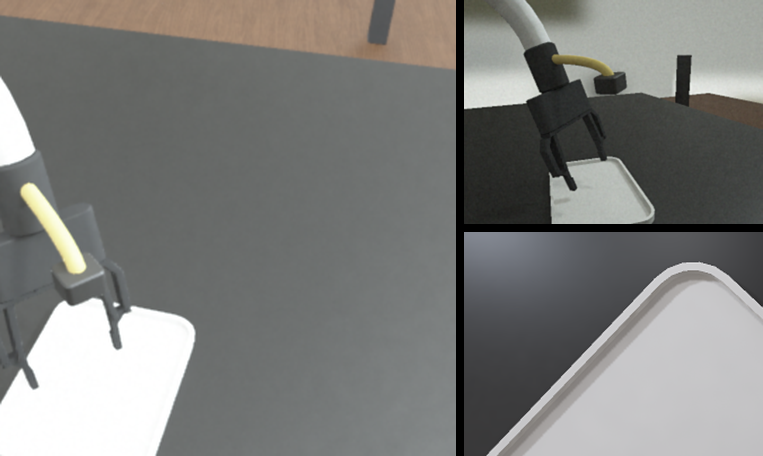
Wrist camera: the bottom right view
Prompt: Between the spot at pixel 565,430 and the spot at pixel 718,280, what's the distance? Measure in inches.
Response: 5.1 inches.

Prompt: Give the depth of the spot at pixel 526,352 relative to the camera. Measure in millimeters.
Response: 240 millimeters.

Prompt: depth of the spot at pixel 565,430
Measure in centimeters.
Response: 22.6 centimeters.

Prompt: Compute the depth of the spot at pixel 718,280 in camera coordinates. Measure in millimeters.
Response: 193 millimeters.

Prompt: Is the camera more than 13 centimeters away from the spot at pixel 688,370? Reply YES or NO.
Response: YES.

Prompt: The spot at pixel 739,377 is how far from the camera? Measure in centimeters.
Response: 18.9 centimeters.

